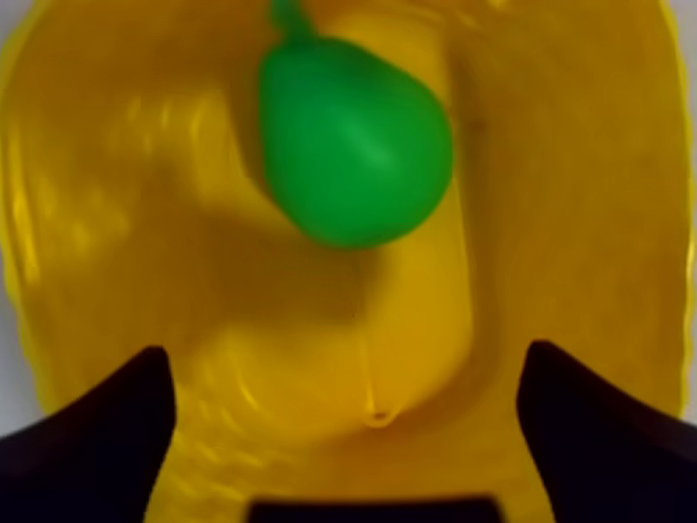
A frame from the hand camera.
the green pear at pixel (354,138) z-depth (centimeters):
15.3
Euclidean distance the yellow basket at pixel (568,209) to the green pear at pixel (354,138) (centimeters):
8.3
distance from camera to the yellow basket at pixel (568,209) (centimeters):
18.0
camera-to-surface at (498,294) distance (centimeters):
21.8
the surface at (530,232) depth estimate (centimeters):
19.9
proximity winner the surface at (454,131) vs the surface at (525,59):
surface at (525,59)
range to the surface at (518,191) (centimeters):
19.8
